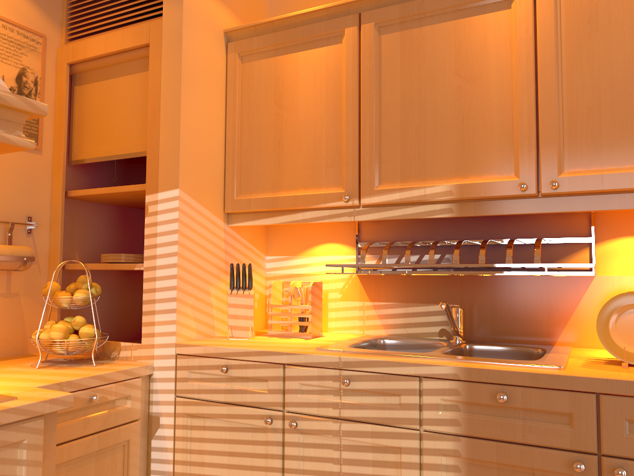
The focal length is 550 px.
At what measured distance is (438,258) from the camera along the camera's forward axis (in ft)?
7.09

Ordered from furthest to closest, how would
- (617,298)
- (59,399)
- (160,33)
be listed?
(160,33) → (617,298) → (59,399)

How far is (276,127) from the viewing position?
2162mm

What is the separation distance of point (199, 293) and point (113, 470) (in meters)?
0.66

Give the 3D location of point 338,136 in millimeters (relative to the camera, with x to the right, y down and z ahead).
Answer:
(79, -375, 2034)

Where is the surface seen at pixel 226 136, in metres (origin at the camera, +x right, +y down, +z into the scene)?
(-0.37, -0.42, 2.26)

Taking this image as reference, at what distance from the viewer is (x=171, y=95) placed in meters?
2.05

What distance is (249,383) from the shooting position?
1829 millimetres

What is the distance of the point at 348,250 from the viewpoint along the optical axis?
7.68 feet

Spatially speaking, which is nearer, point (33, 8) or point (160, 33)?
point (160, 33)

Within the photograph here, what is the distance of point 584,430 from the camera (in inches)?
53.7

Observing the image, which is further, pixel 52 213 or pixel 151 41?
pixel 52 213

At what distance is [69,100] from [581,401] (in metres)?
2.28

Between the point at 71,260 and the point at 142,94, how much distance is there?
2.36 ft

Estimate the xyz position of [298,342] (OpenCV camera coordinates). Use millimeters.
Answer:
(-67, 382, 2012)

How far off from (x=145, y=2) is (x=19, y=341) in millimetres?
1747

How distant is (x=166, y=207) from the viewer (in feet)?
6.66

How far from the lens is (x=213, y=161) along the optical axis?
2.19 meters

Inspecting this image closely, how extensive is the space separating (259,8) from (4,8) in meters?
1.04

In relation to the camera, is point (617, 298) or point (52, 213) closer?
point (617, 298)

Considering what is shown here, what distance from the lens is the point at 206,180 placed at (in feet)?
7.06

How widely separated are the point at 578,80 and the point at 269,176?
3.70 feet

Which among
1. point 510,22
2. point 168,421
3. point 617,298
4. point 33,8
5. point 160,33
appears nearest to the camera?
point 617,298
